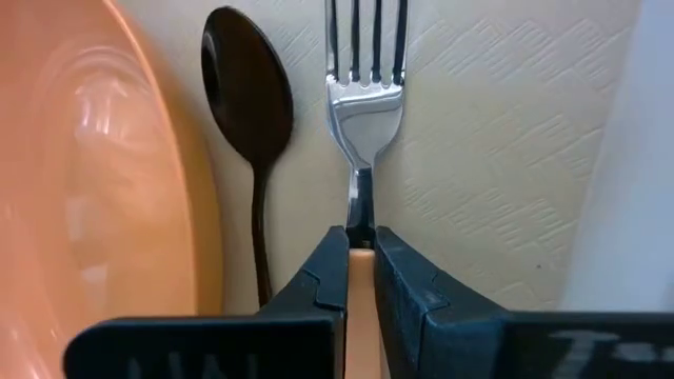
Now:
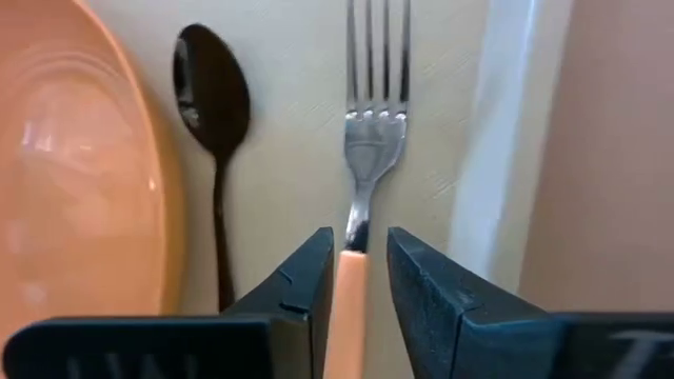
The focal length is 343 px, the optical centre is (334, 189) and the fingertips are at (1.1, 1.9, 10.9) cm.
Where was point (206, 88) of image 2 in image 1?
[236, 78]
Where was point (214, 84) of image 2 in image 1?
[244, 73]
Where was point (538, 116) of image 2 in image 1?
out of view
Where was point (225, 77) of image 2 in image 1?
[257, 63]
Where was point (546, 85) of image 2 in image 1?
out of view
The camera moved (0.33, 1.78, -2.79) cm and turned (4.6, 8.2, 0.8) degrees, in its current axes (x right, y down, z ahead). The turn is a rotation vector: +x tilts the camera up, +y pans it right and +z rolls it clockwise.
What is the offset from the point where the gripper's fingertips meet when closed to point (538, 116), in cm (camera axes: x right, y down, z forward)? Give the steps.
Match in image 1: out of view, so can't triangulate
Depth by eye ≈ 11.2 cm
Right of the camera = (x − centre x) × depth ÷ focal length = (538 − 334) × 11.2 ÷ 343 = 6.7 cm
Down from the camera = (y − centre y) × depth ÷ focal length = (116 − 189) × 11.2 ÷ 343 = -2.4 cm
From the fingertips = (right, down, depth) − fingertips = (6.7, -2.4, 11.2) − (1.1, 1.9, 10.9) = (5.6, -4.3, 0.3) cm
Between the fingers? no
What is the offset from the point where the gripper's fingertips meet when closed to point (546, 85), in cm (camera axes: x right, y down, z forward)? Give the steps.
Match in image 1: out of view, so can't triangulate
Depth by eye ≈ 11.0 cm
Right of the camera = (x − centre x) × depth ÷ focal length = (546 − 334) × 11.0 ÷ 343 = 6.8 cm
Down from the camera = (y − centre y) × depth ÷ focal length = (85 − 189) × 11.0 ÷ 343 = -3.3 cm
From the fingertips = (right, down, depth) − fingertips = (6.8, -3.3, 11.0) − (1.1, 1.9, 10.9) = (5.7, -5.2, 0.1) cm
Between the fingers? no
